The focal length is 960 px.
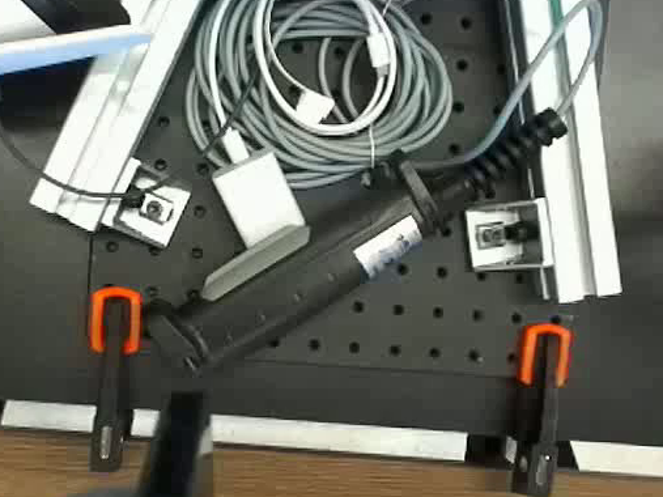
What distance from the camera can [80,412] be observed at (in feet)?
1.981

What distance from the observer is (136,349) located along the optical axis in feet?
1.926

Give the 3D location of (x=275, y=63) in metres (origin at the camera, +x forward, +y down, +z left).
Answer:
(0.576, -0.109, 0.033)

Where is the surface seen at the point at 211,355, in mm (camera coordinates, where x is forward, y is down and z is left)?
(566, 64, 71)

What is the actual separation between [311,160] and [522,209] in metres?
0.133

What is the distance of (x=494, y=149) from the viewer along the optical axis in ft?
1.938

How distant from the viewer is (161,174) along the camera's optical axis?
588 mm

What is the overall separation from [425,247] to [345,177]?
68 millimetres

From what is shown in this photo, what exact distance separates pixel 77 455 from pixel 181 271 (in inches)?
5.32

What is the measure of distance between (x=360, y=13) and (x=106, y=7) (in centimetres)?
15.2

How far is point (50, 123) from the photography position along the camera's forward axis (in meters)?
0.587

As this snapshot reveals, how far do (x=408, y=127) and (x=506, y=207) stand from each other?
0.079 meters

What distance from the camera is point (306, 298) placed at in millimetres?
565

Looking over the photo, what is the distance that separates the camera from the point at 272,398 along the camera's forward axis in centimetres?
60.3

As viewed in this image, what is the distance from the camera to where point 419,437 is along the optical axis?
2.059ft

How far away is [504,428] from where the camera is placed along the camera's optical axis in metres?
0.616

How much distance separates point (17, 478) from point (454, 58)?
378 millimetres

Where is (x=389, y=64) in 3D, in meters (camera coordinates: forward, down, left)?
(0.574, -0.107, -0.034)
